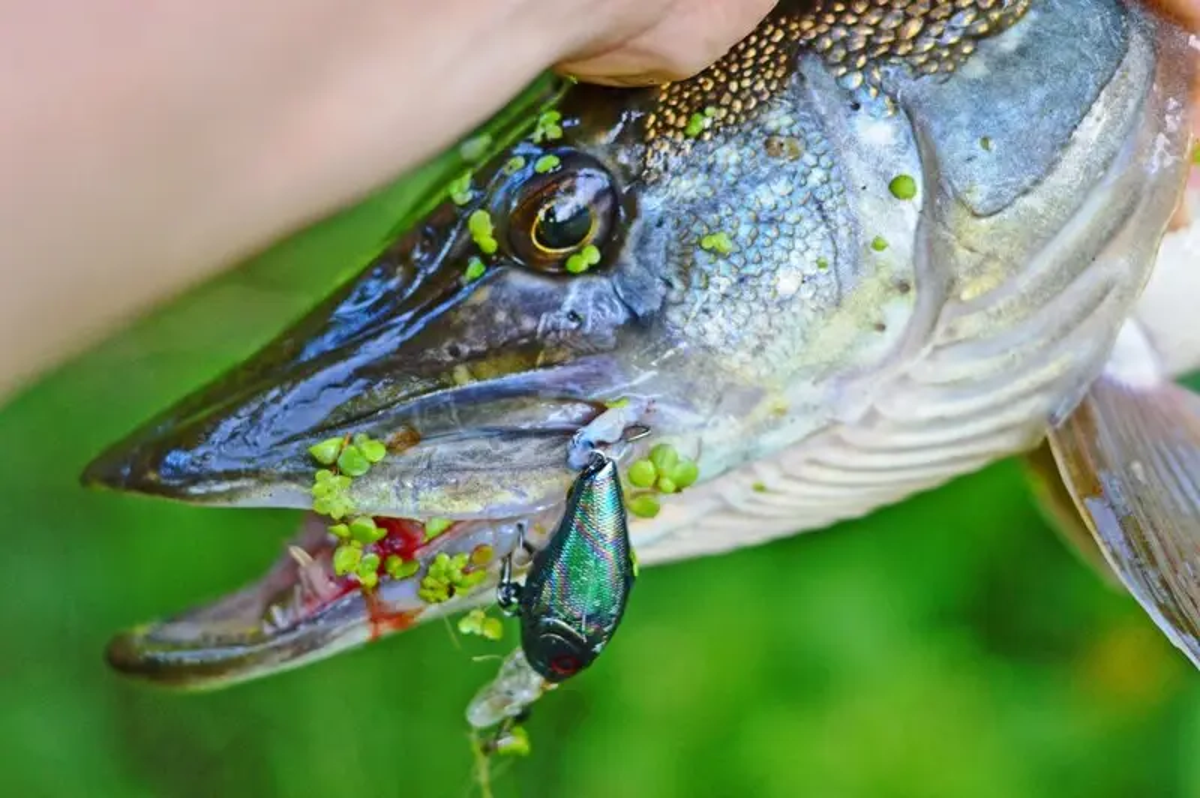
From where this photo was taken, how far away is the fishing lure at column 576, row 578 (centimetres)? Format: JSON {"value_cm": 29.0}
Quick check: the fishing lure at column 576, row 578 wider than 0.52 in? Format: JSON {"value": true}
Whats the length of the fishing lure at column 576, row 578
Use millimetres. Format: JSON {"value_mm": 42}
